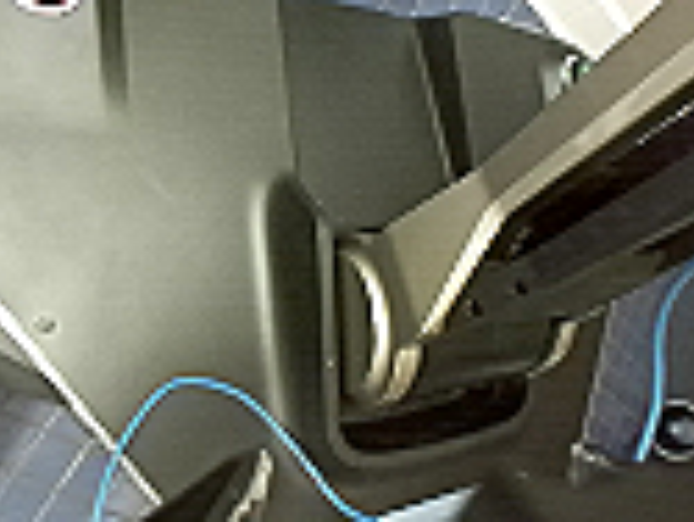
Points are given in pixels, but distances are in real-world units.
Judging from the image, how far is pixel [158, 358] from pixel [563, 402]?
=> roughly 398mm
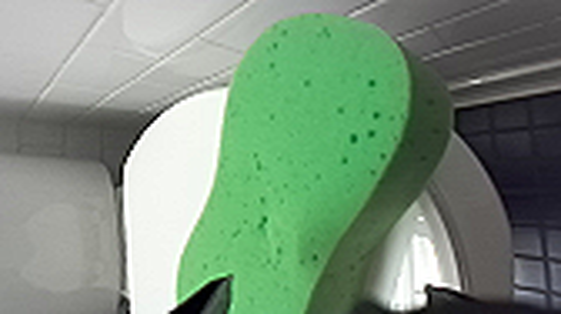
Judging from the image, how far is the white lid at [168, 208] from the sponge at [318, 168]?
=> roughly 292mm
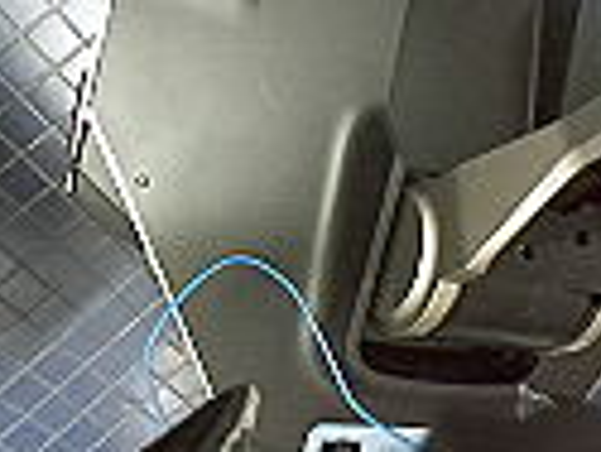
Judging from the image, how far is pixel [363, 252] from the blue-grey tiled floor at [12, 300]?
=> roughly 497mm
